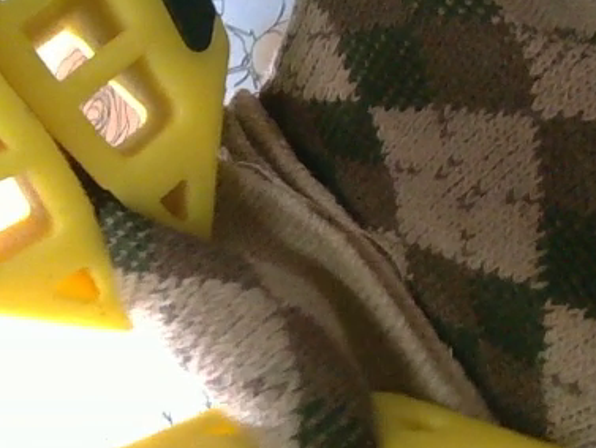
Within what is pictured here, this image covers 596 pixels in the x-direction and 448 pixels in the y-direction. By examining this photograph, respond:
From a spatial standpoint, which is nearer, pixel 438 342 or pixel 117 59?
pixel 117 59

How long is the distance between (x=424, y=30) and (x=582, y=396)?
0.055 metres

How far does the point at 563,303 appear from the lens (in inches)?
3.32

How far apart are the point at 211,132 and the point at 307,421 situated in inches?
1.59

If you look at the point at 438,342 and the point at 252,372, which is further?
the point at 438,342

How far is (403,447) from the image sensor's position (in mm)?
74

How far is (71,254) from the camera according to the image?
79 mm

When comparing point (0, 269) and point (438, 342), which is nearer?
point (0, 269)

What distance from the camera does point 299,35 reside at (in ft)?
0.325

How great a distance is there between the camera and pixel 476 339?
0.092 metres

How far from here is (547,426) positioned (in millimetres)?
86

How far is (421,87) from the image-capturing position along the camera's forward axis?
0.292 ft

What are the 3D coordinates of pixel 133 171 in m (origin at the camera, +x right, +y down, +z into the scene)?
(-0.021, -0.007, 0.081)

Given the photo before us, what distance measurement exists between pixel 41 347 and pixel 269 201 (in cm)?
8.9

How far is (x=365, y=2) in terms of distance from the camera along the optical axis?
8.9 centimetres

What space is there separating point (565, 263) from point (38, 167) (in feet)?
0.226

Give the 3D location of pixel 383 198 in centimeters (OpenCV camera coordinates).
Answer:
(1.4, -0.4, 9.7)

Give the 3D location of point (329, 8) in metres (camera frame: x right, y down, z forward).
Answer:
(0.005, -0.033, 0.093)

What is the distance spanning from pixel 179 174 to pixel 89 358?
0.082m

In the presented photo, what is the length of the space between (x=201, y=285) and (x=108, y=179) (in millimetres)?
18

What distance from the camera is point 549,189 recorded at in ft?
0.276
